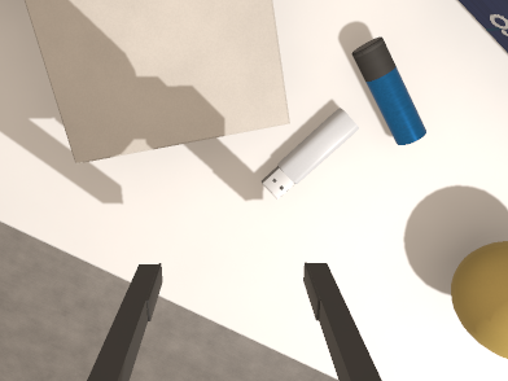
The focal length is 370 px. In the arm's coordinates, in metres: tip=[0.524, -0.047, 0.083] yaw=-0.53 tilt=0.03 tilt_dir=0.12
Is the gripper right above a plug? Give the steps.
Plug: at (310, 152)
Where the gripper would land: (231, 233)
Error right in the image ~ 0.039 m
Error up in the image ~ 0.046 m
Image right, in the arm's axes = (cos(yaw), sin(yaw)) = (cos(-0.53), sin(-0.53)) = (0.863, -0.506)
Image up, in the arm's axes = (-sin(yaw), cos(yaw)) = (0.506, 0.863)
Move = error right * image right + error up * image up = 0.039 * (0.863, -0.506) + 0.046 * (0.506, 0.863) = (0.057, 0.020) m
Target = tip + move = (0.524, -0.047) + (0.057, 0.020) = (0.581, -0.027) m
Length of the move = sqrt(0.057**2 + 0.020**2) = 0.060 m
Lined up (within 0.02 m)? 0.060 >= 0.02, so no
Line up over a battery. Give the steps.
Battery: at (389, 91)
Where the gripper would land: (231, 233)
Error right in the image ~ 0.072 m
Error up in the image ~ 0.076 m
Image right, in the arm's axes = (cos(yaw), sin(yaw)) = (cos(-0.53), sin(-0.53)) = (0.863, -0.506)
Image up, in the arm's axes = (-sin(yaw), cos(yaw)) = (0.506, 0.863)
Move = error right * image right + error up * image up = 0.072 * (0.863, -0.506) + 0.076 * (0.506, 0.863) = (0.101, 0.029) m
Target = tip + move = (0.524, -0.047) + (0.101, 0.029) = (0.625, -0.018) m
Length of the move = sqrt(0.101**2 + 0.029**2) = 0.105 m
Lined up already (within 0.02 m)? 0.105 >= 0.02, so no
